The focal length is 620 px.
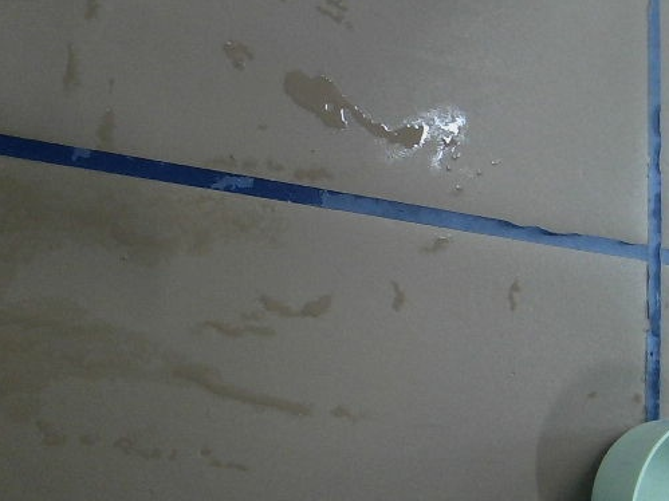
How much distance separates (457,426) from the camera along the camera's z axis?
0.336m

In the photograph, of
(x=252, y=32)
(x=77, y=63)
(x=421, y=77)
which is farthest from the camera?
(x=421, y=77)

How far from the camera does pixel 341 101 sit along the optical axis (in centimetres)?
34.3

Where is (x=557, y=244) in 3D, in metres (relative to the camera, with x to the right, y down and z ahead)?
(0.131, -0.004, 0.369)

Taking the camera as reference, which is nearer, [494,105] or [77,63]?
[77,63]

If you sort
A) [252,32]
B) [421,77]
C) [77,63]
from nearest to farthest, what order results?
[77,63], [252,32], [421,77]

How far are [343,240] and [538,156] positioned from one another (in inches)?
5.26

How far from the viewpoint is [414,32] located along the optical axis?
14.24 inches

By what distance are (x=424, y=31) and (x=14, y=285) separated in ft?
0.846

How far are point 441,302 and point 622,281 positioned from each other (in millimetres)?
120

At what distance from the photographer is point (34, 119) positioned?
11.61 inches

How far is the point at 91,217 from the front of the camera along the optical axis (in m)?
0.297

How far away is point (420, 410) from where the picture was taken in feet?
1.087

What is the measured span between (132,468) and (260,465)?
6.1cm

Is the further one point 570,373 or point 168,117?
point 570,373

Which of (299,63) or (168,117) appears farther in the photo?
(299,63)

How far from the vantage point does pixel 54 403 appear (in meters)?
0.281

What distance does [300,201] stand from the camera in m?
0.328

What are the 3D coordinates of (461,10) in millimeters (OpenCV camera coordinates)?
(75, -143, 373)

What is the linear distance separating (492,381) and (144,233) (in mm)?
202

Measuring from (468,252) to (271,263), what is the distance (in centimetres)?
11.3

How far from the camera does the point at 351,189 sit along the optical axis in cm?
33.7

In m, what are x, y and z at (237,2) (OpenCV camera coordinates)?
(-0.051, -0.133, 0.333)
